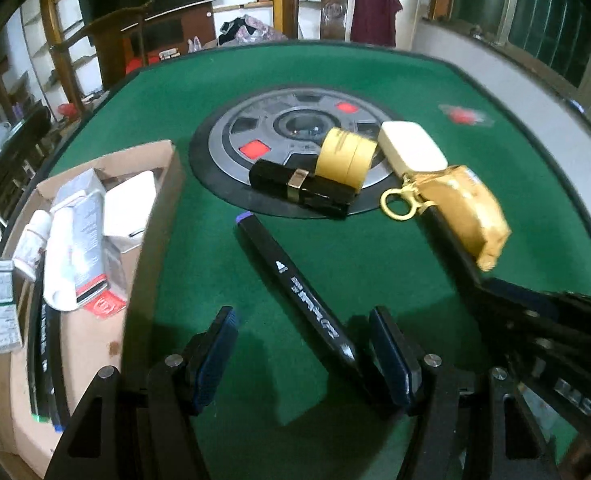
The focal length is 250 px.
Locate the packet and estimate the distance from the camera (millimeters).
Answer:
(470, 212), 135 millimeters

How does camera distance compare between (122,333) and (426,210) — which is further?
(426,210)

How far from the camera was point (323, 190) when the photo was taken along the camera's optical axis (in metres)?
0.159

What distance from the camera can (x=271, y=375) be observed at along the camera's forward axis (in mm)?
114

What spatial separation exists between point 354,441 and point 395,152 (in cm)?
19.9

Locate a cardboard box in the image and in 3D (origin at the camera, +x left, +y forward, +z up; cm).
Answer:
(160, 201), at (8.6, 14.0, 2.5)

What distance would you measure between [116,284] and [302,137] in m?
0.192

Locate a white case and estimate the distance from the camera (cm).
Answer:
(414, 148), 18.0 cm

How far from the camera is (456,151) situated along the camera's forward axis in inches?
8.56

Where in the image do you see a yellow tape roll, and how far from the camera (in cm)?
(347, 158), 14.9 cm

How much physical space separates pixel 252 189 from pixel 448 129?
249 mm

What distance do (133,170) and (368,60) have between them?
1.504ft

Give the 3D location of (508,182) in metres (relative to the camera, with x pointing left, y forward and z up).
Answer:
(-0.237, 0.196, 0.067)

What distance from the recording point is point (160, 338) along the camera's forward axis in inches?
4.82

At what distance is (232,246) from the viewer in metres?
0.156

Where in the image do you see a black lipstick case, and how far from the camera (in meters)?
(300,186), 0.161 meters

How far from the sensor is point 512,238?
0.157 meters

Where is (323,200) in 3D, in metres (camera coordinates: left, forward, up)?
(-0.018, 0.159, 0.026)

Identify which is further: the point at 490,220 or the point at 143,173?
the point at 143,173

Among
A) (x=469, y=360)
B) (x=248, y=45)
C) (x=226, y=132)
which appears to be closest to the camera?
(x=469, y=360)

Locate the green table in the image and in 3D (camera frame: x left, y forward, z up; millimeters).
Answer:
(381, 71), at (-148, 344, 298)

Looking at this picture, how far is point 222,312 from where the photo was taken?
0.108 metres

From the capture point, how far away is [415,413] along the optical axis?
0.058 metres
